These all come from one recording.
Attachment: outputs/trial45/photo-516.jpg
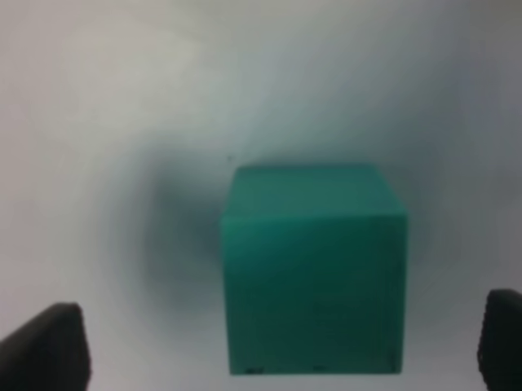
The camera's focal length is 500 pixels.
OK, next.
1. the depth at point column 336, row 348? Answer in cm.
The camera is 11.0 cm from point column 336, row 348.
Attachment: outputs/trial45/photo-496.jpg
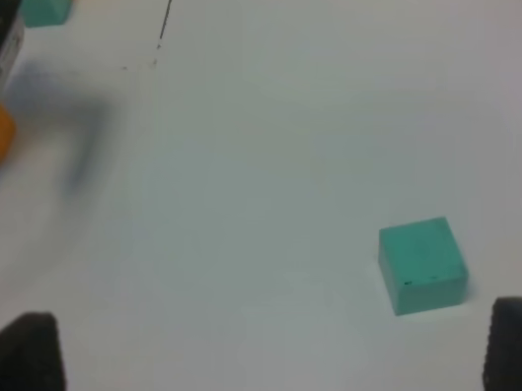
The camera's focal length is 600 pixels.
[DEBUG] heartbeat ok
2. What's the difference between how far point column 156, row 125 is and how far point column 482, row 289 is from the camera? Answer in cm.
About 12.0 cm further away.
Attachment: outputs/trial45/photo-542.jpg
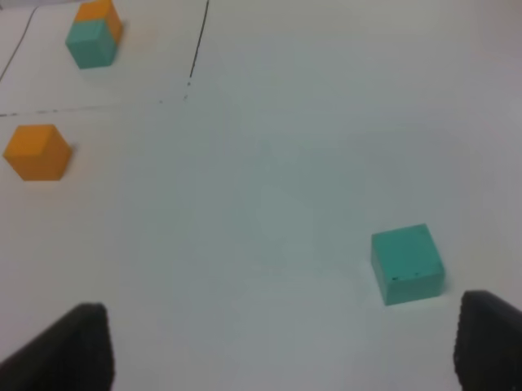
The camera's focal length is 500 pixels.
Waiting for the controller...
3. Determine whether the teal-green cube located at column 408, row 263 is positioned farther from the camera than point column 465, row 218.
No.
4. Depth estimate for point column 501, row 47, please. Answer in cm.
Point column 501, row 47 sits about 52.5 cm away.
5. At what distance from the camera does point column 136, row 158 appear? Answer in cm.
Point column 136, row 158 sits about 49.8 cm away.
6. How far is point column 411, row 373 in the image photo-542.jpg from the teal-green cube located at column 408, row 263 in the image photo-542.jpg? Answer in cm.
Around 7.3 cm, point to point.
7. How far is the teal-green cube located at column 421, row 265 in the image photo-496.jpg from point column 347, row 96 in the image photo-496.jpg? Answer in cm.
About 18.3 cm.
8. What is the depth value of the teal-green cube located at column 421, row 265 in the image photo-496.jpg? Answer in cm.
Maybe 35.2 cm.
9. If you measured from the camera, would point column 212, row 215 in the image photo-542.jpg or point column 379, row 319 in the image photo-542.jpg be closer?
Pretty sure it's point column 379, row 319 in the image photo-542.jpg.
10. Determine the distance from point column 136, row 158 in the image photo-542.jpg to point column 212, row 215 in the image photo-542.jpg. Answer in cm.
roughly 11.5 cm
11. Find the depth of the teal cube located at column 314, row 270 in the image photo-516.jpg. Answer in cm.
Maybe 10.5 cm.
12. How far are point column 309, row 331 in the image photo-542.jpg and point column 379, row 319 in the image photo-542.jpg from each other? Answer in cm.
Just about 5.1 cm.
